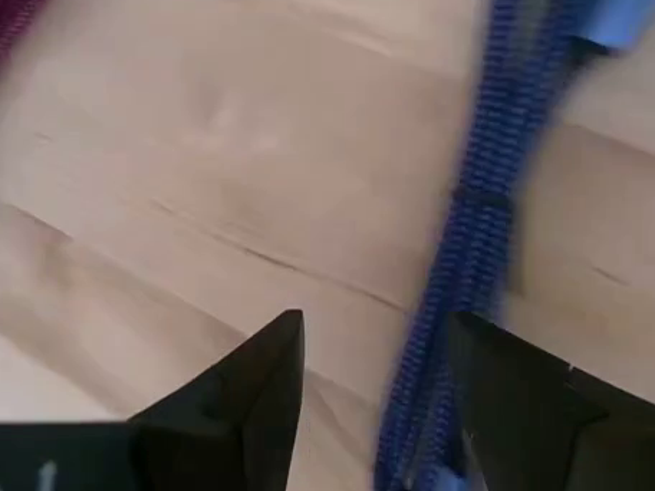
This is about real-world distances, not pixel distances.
Estimate the distance that separates the spot at pixel (x=135, y=239) and the spot at pixel (x=290, y=280).
Answer:
Around 0.054 metres
Tell me the distance from the viewpoint to the spot at pixel (x=536, y=59).
Answer:
Around 0.110 metres
i need the depth for the spot at pixel (x=141, y=175)
Answer:
Around 0.146 metres
What's the range from the camera to the spot at pixel (x=266, y=464)?
Answer:
Around 0.071 metres
How much distance lies between the spot at pixel (x=193, y=392) and the spot at pixel (x=141, y=175), point to point?
Answer:
Around 0.098 metres
How far from the spot at pixel (x=266, y=464) is the spot at pixel (x=604, y=302)?
Answer:
Around 0.088 metres
